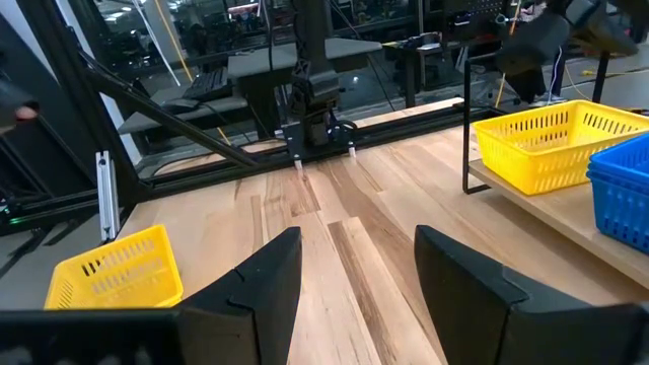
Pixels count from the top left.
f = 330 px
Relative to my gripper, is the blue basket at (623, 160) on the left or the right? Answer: right
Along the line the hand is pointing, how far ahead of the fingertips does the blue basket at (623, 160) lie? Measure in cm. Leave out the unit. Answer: 17.2
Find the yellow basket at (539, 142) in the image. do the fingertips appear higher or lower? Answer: lower
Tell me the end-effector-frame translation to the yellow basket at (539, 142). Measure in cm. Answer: right by 27.4 / down by 4.8 / forward by 34.2
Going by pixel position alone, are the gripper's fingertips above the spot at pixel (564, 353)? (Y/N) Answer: Y
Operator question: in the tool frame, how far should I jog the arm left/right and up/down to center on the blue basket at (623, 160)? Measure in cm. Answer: right by 23.8 / down by 2.3
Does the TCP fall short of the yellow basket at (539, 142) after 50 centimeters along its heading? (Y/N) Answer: N
